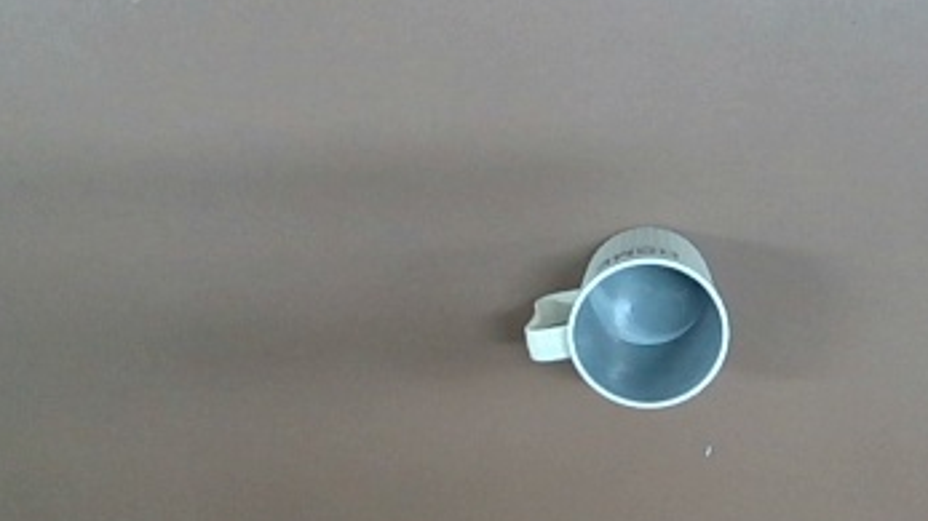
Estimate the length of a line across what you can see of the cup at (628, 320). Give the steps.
Actual size ≈ 8.9 cm
Edge pixels: (587, 272), (694, 395)
Size in the image = √((694 − 587)² + (395 − 272)²) = 163 px
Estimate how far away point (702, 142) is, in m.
0.617
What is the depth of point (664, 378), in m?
0.590
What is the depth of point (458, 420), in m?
0.671
